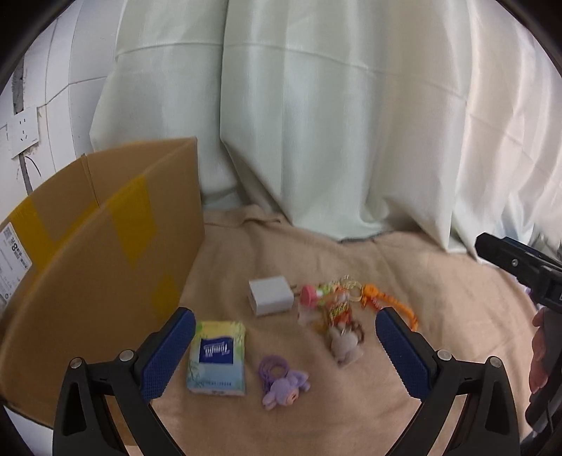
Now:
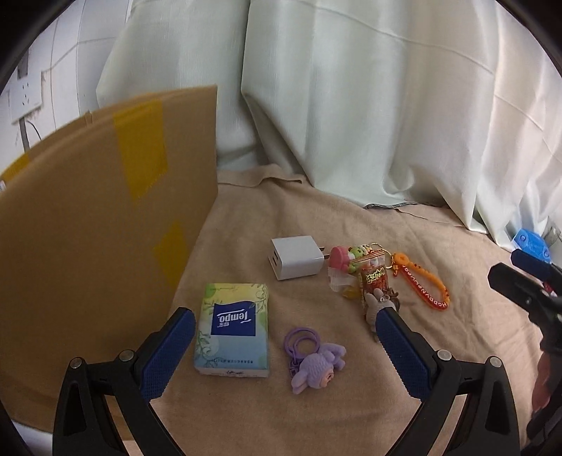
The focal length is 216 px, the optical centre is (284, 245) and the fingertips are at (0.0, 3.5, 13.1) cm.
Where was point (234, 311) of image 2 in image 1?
[217, 343]
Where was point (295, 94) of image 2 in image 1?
[269, 139]
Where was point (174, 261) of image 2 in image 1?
[167, 302]
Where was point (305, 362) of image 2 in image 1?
[274, 385]
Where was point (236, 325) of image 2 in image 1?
[218, 356]
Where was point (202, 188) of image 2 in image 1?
[189, 235]
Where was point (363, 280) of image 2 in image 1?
[328, 315]
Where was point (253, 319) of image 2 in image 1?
[231, 351]
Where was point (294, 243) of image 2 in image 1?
[268, 284]
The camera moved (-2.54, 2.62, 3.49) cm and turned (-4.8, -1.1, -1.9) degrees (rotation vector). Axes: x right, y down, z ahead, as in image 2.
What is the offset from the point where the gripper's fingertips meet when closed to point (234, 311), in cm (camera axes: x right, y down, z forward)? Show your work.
Same point in image 1: (217, 343)
Lens distortion: too large to triangulate
Estimated depth ≈ 15.5 cm
Right of the camera ≈ -3.8 cm
Down from the camera ≈ 5.0 cm
From the fingertips = (right, down, depth) - fingertips = (-3.8, 5.0, 15.5) - (0.0, 3.5, 13.1) = (-3.8, 1.5, 2.4) cm
Between the fingers? no
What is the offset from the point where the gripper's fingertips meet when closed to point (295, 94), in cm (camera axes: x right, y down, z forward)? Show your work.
Same point in image 1: (269, 139)
Lens distortion: too large to triangulate
Estimated depth ≈ 23.9 cm
Right of the camera ≈ 1.5 cm
Down from the camera ≈ -20.3 cm
From the fingertips = (right, down, depth) - fingertips = (1.5, -20.3, 23.9) - (0.0, 3.5, 13.1) = (1.5, -23.8, 10.8) cm
Between the fingers? no
